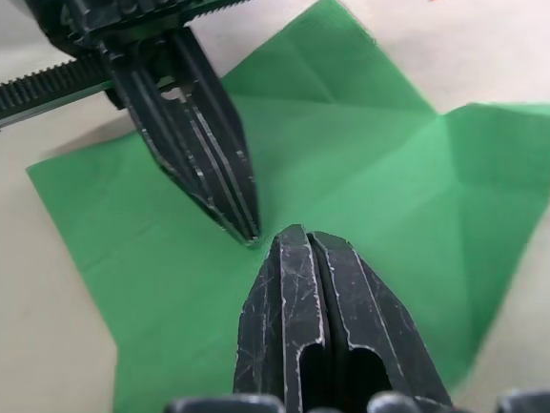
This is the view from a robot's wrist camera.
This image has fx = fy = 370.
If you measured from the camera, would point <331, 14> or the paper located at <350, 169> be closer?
paper located at <350, 169>
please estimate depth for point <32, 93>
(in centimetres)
12.1
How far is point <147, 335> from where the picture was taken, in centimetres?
11.1
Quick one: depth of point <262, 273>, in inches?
3.2
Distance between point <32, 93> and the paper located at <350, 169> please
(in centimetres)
10.8
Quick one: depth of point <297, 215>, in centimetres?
12.6
